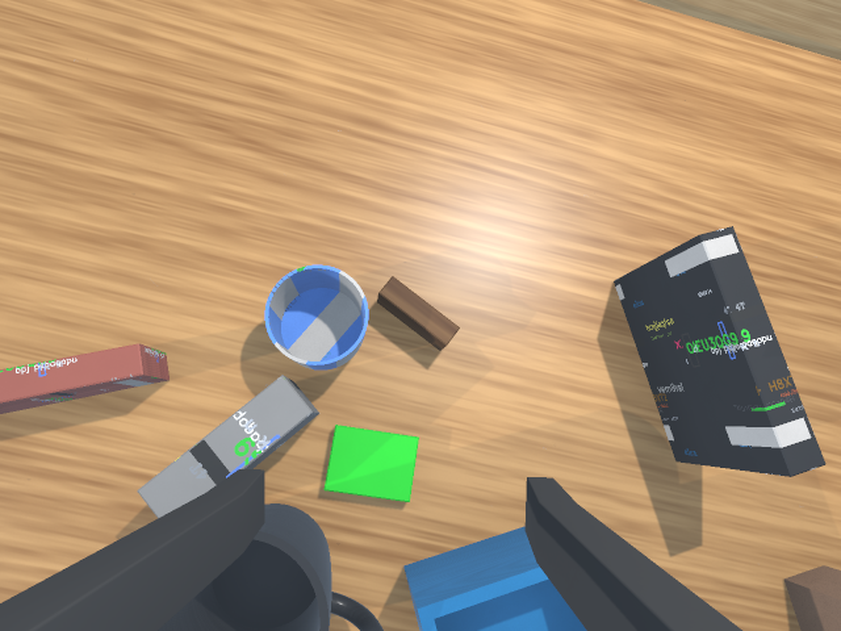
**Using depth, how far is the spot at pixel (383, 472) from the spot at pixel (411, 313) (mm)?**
96

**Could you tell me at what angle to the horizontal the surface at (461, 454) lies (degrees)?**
0

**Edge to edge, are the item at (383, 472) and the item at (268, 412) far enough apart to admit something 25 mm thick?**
No.

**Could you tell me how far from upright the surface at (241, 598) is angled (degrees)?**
90

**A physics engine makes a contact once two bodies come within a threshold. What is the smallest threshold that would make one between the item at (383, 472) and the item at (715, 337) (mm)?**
159

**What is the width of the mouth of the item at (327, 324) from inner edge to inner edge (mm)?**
53

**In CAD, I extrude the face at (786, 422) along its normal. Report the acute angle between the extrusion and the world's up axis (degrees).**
0

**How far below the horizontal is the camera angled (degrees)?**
77

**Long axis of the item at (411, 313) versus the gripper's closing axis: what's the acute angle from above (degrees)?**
36

